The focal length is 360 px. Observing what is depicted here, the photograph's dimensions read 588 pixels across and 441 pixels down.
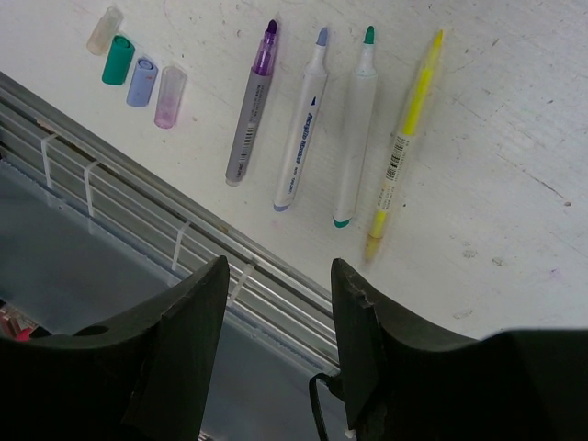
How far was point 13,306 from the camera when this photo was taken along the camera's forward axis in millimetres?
684

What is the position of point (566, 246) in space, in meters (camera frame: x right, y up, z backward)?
(0.141, -0.011, -0.184)

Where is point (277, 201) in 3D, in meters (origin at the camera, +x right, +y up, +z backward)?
(-0.011, 0.015, -0.230)

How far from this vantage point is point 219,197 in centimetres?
26.7

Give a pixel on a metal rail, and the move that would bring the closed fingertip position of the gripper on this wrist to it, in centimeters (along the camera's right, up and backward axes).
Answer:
(138,172), offset (-12.4, 6.1, -15.0)

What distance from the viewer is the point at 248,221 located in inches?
10.66

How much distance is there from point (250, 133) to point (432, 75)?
0.335 feet

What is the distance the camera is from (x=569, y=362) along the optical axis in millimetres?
33

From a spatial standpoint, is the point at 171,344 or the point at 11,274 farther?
the point at 11,274

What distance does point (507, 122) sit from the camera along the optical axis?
16.1cm

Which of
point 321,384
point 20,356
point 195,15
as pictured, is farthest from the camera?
point 321,384

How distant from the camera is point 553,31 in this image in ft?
0.448

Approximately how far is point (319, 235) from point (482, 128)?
121 millimetres

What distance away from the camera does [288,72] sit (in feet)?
0.617

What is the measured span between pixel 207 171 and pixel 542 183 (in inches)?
7.90

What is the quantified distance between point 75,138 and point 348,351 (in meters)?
0.305

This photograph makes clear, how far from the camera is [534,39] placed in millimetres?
140

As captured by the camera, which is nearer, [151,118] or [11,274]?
[151,118]
